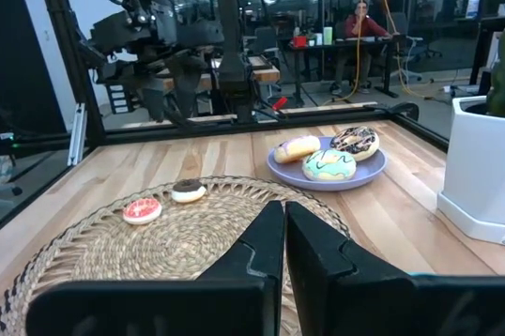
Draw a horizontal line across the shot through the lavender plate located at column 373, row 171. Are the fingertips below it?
Yes.
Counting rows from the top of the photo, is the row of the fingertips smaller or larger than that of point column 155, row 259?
The row number is smaller for the fingertips.
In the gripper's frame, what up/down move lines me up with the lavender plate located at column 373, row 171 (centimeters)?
You'd move 11.8 centimeters down.
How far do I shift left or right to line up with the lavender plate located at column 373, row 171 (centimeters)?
That's 16.6 centimeters to the right.
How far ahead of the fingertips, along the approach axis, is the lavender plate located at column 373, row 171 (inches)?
About 13.9 inches, forward only.
